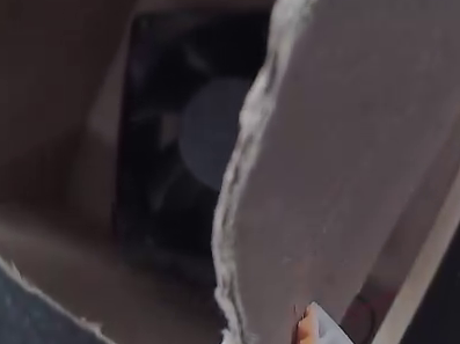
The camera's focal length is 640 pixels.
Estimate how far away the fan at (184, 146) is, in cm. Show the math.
True size ≈ 10.2 cm
Endpoints: (169, 271), (201, 13)
Size in the image = √((201 − 169)² + (271 − 13)²) = 260 px
Distance from the camera = focal length × true size / size in the image = 640 × 10.2 / 260 = 25.1 cm
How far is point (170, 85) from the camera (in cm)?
24.3
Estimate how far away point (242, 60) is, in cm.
23.5
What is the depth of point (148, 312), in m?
0.212
